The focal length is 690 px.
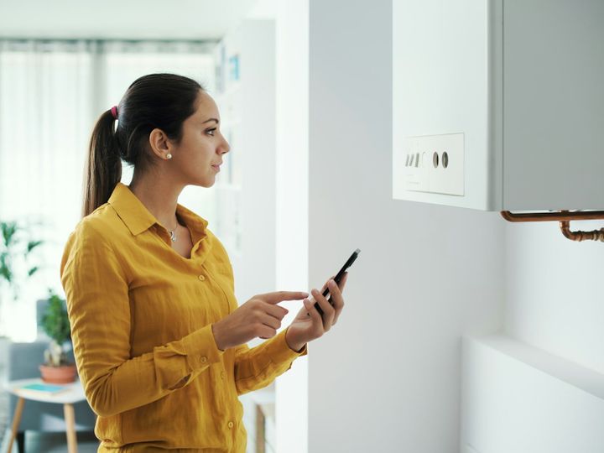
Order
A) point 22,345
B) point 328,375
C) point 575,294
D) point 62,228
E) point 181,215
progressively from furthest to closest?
1. point 62,228
2. point 22,345
3. point 328,375
4. point 575,294
5. point 181,215

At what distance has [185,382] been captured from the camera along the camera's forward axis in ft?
3.99

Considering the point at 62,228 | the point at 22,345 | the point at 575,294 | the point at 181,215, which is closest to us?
the point at 181,215

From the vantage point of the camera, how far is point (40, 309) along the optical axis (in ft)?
12.9

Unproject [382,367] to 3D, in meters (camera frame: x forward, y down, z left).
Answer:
(2.06, 0.42, -0.24)

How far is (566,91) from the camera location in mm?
1066

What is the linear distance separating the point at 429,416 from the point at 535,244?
621 millimetres

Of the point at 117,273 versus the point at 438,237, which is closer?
the point at 117,273

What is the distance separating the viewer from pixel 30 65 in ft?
17.6

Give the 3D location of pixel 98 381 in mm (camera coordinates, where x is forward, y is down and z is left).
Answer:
(1162, 260, 341)

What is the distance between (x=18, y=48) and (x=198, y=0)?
2.05 meters

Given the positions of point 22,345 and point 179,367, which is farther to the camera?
point 22,345

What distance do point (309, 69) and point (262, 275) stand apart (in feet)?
6.64

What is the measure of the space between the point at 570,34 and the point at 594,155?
19cm

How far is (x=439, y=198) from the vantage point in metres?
1.20

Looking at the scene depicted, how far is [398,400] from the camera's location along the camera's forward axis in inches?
82.0

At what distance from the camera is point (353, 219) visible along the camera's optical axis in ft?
6.60

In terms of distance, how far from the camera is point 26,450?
3.72 meters

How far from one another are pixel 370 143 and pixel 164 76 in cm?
83

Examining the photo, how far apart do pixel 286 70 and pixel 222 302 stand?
1081 mm

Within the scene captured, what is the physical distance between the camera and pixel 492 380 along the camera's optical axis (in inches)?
74.8

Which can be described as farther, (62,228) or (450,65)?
(62,228)

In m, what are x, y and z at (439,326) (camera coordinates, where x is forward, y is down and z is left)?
(2.09, 0.30, -0.41)
